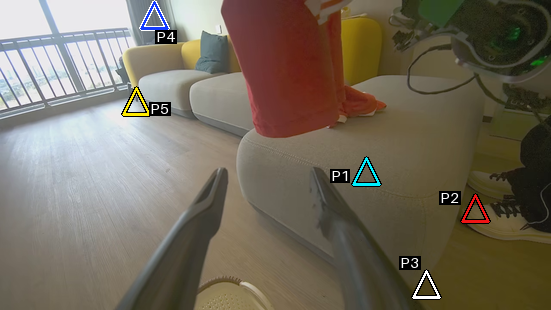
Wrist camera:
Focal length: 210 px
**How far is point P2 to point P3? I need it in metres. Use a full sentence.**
The distance of point P2 from point P3 is about 0.37 metres.

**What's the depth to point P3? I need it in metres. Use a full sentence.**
The camera is separated from point P3 by 0.54 metres.

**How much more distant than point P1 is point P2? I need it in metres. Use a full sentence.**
From the viewpoint, point P2 is farther than point P1 by approximately 0.28 metres.

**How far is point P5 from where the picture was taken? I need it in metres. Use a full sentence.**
From the lens, point P5 is about 2.60 metres away.

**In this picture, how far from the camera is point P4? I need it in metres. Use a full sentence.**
The picture puts point P4 at a depth of 2.61 metres.

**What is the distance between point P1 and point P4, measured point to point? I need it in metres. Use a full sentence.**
As the crow flies, point P1 to point P4 is 3.27 metres.

